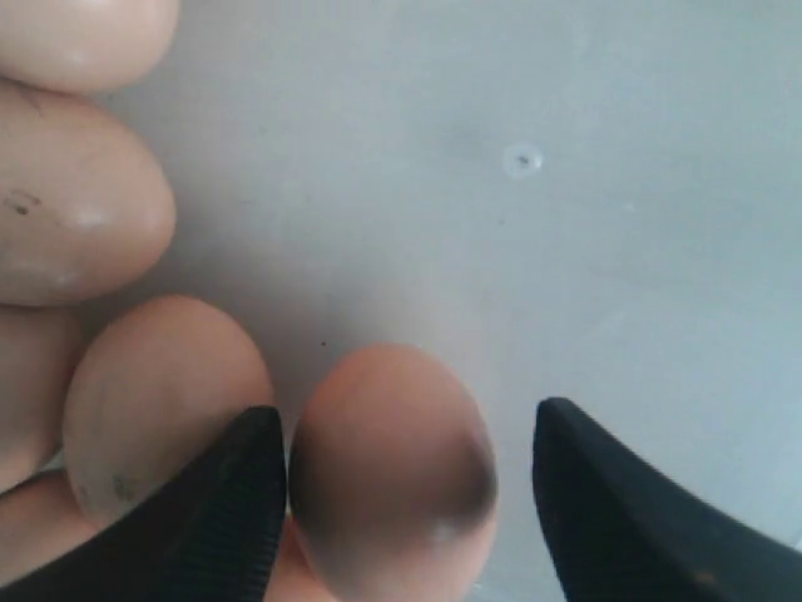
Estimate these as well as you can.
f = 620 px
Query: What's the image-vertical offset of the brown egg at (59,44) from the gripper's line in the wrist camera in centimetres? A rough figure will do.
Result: up 7 cm
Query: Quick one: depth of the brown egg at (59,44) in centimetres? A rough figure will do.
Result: 10 cm
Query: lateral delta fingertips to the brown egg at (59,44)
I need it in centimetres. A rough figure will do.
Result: left 6 cm
